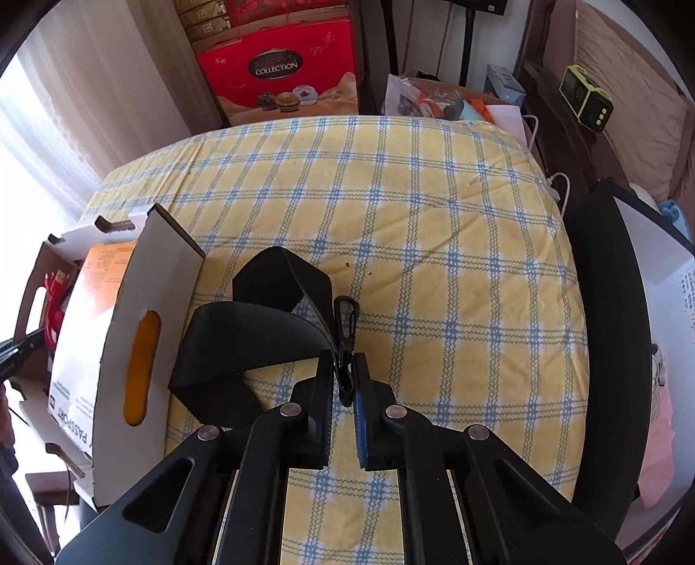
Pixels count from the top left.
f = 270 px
Q1. How much distance lies between pixel (364, 275) and pixel (380, 198), point to point in millimetres?
A1. Approximately 62 mm

Q2. I want the one farther from the camera, pixel (453, 422) or pixel (364, 275).
A2. Pixel (364, 275)

Q3. closer to camera: pixel (377, 503) or pixel (508, 285)?
A3. Pixel (377, 503)

